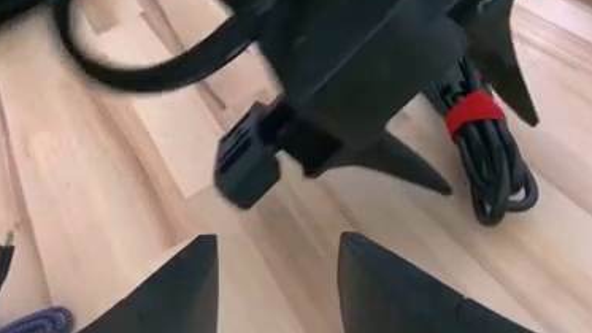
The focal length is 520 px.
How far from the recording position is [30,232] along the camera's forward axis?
30.3 cm

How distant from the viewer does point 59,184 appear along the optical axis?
1.061ft

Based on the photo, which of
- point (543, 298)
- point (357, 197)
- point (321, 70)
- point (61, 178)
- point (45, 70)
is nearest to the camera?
point (321, 70)

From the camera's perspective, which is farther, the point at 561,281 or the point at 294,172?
the point at 294,172

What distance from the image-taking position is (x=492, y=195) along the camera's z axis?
25.8 centimetres

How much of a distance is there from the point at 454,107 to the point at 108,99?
237 mm

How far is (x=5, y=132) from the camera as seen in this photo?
0.36 m

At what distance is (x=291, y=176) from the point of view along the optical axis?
0.30 meters

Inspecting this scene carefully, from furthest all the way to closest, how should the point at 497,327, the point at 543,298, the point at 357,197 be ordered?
the point at 357,197 > the point at 543,298 > the point at 497,327

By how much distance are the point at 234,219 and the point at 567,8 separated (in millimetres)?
251

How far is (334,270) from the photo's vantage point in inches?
10.25

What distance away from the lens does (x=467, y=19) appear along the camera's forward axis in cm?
20.7

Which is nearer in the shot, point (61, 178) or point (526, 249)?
point (526, 249)

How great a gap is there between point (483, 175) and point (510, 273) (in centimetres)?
4.8

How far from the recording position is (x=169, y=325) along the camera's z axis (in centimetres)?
6.4

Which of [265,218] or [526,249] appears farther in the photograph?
[265,218]

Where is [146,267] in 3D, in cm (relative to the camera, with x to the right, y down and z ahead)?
(-8.2, 5.6, 27.6)

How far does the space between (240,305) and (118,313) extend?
0.641ft

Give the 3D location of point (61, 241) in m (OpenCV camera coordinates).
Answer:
(-0.141, 0.045, 0.295)

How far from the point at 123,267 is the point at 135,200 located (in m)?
0.04

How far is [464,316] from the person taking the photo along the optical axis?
7.3cm

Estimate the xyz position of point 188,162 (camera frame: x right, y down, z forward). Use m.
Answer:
(-0.068, -0.002, 0.318)

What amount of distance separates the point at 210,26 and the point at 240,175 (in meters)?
0.21
